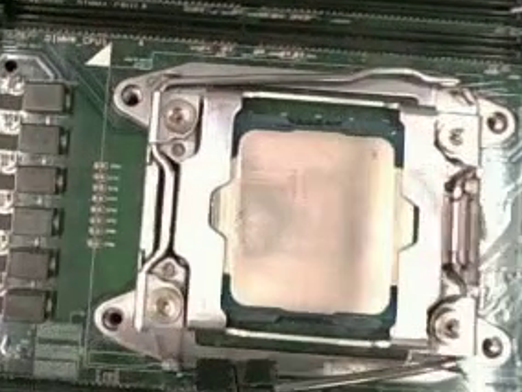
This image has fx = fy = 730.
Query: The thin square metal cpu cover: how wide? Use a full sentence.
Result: Measured across, the thin square metal cpu cover comes to 0.043 metres.
